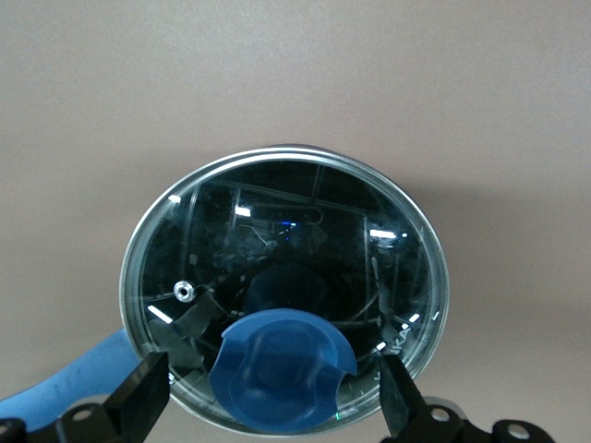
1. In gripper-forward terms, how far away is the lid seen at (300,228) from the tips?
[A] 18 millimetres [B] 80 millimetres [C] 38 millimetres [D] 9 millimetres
[C] 38 millimetres
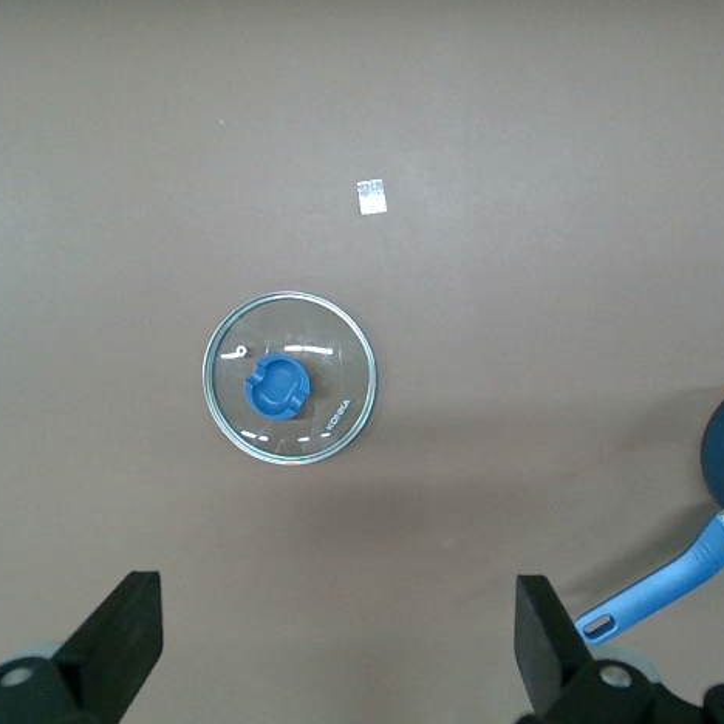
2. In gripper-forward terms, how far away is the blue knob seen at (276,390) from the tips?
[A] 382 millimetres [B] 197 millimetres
[A] 382 millimetres
